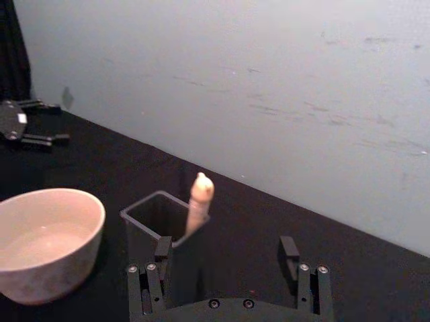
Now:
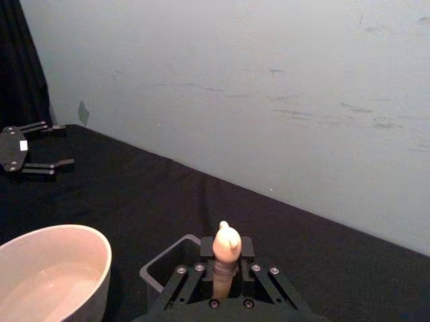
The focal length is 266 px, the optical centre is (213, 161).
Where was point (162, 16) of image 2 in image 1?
[155, 13]
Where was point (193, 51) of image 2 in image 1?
[181, 47]
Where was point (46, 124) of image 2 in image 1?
[41, 101]
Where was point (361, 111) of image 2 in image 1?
[319, 110]
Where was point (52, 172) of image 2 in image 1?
[49, 143]
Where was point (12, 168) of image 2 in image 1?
[12, 137]
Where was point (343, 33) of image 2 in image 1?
[309, 44]
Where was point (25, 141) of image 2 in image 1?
[23, 115]
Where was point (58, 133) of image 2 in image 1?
[52, 111]
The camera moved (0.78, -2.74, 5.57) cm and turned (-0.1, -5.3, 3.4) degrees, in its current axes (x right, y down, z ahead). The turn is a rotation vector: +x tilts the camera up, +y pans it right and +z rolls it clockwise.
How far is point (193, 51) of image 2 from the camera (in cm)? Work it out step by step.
Match in image 1: (181, 47)
Lens distortion: small
With the camera's turn undone = (181, 47) rotated by (0.1, 5.3, -3.4) degrees = (199, 49)
Shift in x = 199 − 193 = 6 px, too small to triangulate
Depth by eye ≈ 47.5 cm
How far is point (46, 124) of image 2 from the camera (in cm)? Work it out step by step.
Match in image 1: (41, 101)
Lens distortion: small
With the camera's turn undone = (41, 101) rotated by (0.1, 5.3, -3.4) degrees = (71, 113)
Shift in x = 71 − 46 = 25 px
Pixels from centre = 71 − 213 = -142 px
Depth = (focal length × move right − pixels from centre × move ahead) ÷ shift = (266 × 0.78 − (-142) × 5.57) ÷ 25 = (207.48 − (-790.94)) ÷ 25 = 998.42 ÷ 25 = 39.9 cm
